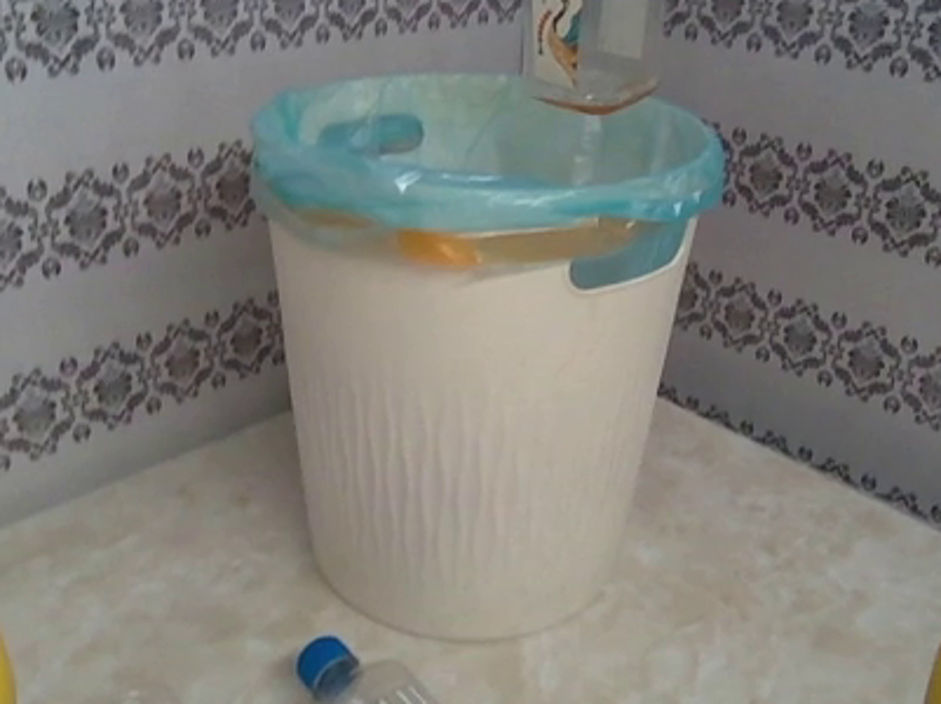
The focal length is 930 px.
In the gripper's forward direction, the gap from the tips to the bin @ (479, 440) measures 34.6 cm.
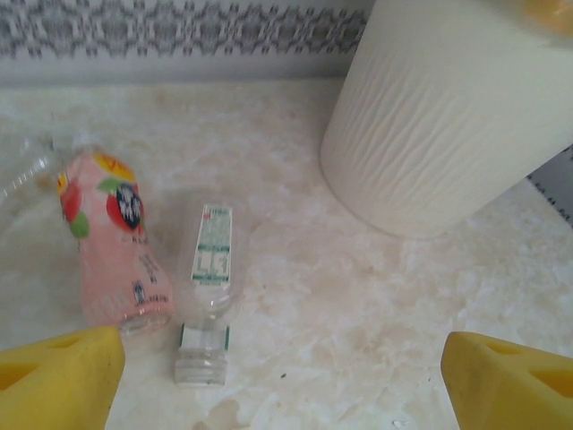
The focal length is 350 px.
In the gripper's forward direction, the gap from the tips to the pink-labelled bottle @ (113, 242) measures 17.2 cm.
